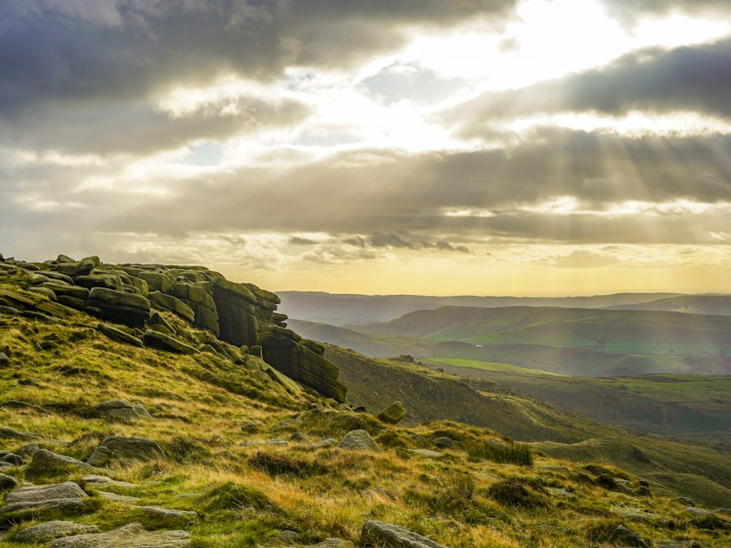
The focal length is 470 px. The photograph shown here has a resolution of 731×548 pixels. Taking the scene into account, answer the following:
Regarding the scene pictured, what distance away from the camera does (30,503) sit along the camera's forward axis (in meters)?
11.7

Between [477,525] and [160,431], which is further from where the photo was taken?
[160,431]

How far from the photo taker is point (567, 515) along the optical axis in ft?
66.7

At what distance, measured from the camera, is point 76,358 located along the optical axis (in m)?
37.3

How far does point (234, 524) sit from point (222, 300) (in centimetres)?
6857

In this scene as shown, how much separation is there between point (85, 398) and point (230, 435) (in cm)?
916

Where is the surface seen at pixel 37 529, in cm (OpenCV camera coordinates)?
(-700, 546, 1001)

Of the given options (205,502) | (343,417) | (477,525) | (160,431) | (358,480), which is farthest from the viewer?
(343,417)

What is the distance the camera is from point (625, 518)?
21930mm

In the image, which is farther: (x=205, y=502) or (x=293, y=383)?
(x=293, y=383)

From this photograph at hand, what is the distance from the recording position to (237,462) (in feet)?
63.3

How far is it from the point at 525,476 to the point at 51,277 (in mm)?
57942

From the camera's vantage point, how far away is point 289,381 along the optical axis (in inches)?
2556

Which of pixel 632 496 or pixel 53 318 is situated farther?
pixel 53 318

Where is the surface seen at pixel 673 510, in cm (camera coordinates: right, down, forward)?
(1710, 1316, 2608)

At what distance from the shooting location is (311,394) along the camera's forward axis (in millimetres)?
67417

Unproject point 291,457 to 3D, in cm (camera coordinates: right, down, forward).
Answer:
(-333, 825, 2110)

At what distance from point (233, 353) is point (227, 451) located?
4207 centimetres

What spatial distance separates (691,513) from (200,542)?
90.4 ft

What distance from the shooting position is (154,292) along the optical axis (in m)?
67.0

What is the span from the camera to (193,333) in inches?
2429

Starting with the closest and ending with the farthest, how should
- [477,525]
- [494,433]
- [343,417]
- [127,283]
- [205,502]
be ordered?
[205,502] < [477,525] < [343,417] < [494,433] < [127,283]

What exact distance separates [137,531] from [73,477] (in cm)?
515
